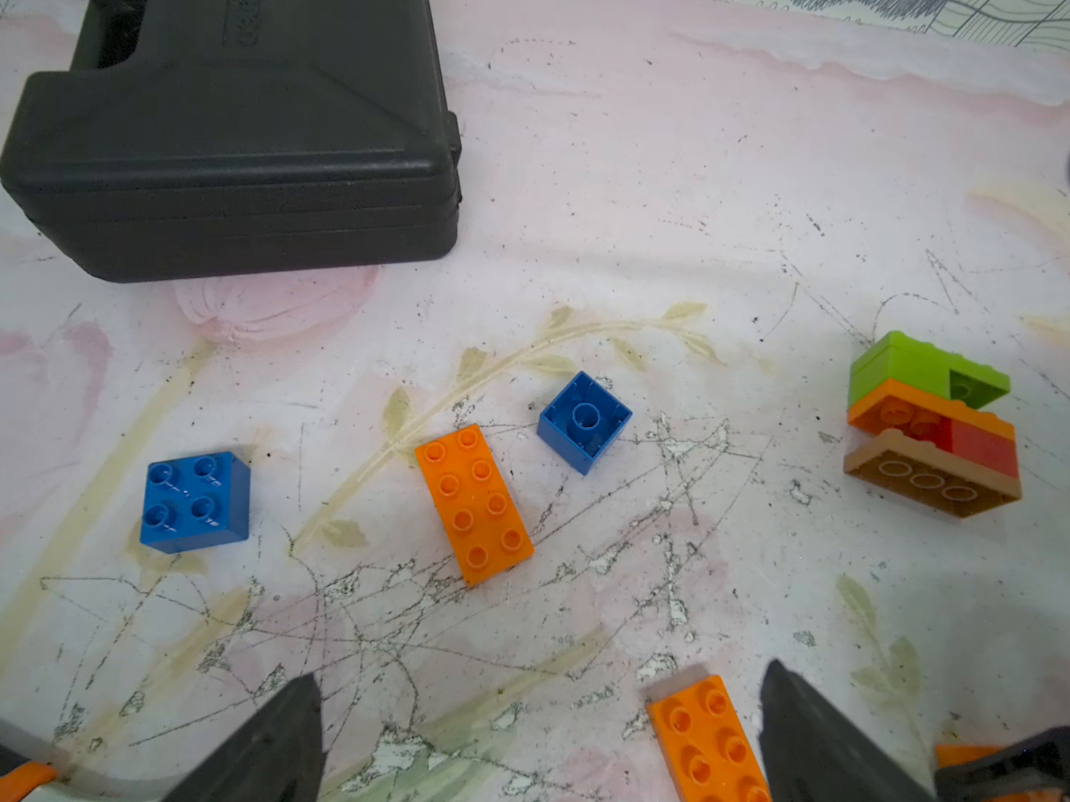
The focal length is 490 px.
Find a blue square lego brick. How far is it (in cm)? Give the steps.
Location: (196, 487)
Edges: (187, 457), (201, 548)
Size in pixels = √((201 - 187)² + (548 - 457)²) = 92 px
Physical size ≈ 3.5 cm
Distance from the camera = focal length · physical size / size in pixels = 490 · 3.5 / 92 = 18.6 cm
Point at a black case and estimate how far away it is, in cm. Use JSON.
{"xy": [240, 138], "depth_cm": 21.6}
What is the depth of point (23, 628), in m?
0.187
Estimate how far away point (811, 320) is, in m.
0.296
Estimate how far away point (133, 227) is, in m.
0.220
